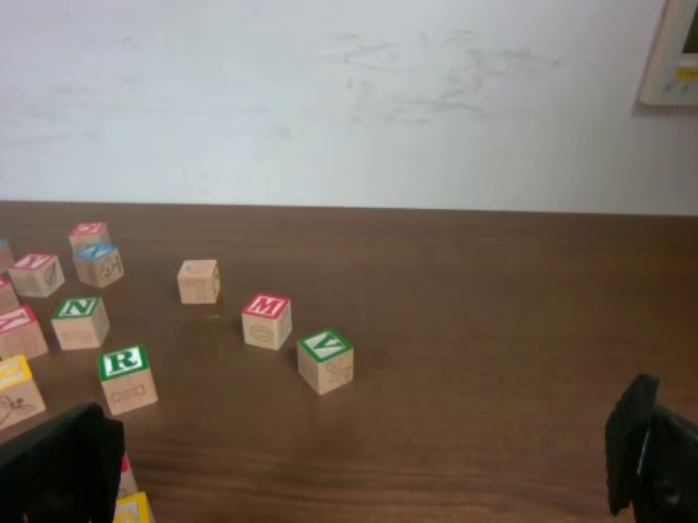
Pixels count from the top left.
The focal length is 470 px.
Q1. Is the block at (10,398) inside 0.2 metres of the manipulator's finger tips?
A1. no

Q2. How far do I shift left or right to line up with the cube at (80,318)? Tell me briefly.
A2. About 0.204 metres to the left, I think.

Q3. What distance along the pointing axis separates the jaws from the cube at (80,318)? Tell me briefly.
A3. 0.240 metres or so.

